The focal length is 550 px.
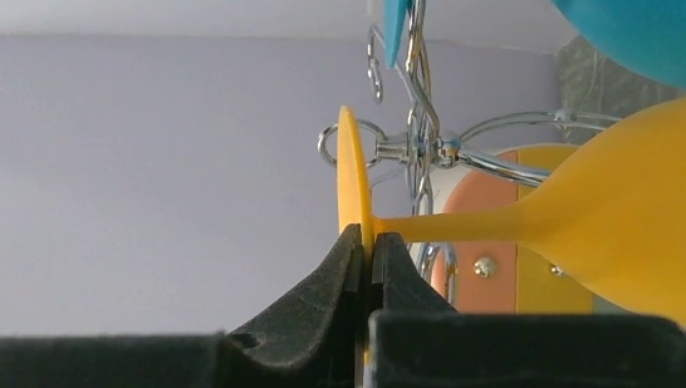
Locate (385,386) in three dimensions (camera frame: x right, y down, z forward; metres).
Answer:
(0.003, 0.011, 0.032)

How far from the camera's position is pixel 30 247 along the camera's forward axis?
74.7 centimetres

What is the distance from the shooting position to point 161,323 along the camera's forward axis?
2.441 feet

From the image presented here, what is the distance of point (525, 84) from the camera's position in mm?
818

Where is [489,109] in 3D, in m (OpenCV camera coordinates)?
(0.224, -0.128, 0.810)

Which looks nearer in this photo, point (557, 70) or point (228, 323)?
point (228, 323)

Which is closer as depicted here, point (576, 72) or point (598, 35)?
point (598, 35)

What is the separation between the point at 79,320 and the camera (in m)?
0.738

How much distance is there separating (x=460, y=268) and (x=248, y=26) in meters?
0.462

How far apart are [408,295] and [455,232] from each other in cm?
6.4

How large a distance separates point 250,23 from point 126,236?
0.331m

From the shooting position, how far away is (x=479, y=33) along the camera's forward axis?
772 mm

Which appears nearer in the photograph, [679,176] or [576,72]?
[679,176]

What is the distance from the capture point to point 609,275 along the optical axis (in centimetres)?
14.9

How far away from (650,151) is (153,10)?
2.282ft

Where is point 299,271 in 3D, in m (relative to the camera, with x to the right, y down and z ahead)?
(-0.057, 0.106, 0.763)

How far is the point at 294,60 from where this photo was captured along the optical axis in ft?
2.617

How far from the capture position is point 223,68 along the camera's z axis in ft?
2.588

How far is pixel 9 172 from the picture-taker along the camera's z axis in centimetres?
75.6

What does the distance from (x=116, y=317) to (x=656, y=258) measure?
28.42 inches

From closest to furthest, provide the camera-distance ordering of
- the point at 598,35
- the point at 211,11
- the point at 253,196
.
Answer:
the point at 598,35 → the point at 211,11 → the point at 253,196

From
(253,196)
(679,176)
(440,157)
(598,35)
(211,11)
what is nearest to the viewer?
(679,176)

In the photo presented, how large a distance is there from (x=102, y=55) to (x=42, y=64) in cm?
7.8
